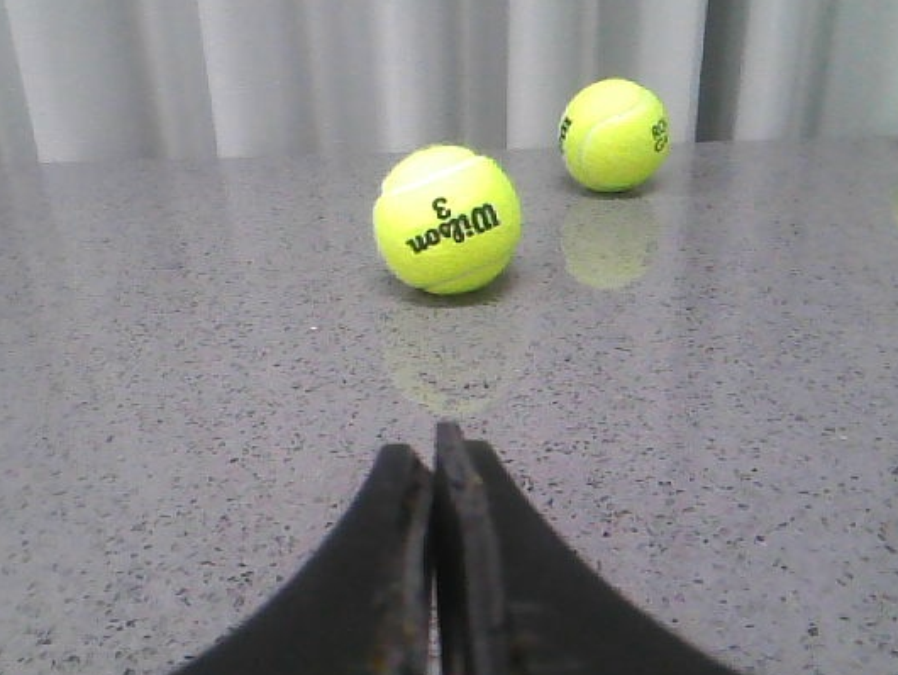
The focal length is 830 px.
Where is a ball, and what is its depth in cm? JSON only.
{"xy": [446, 214], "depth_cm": 35.3}
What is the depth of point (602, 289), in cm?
38.6
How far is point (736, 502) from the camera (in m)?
0.241
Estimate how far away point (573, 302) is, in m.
0.374
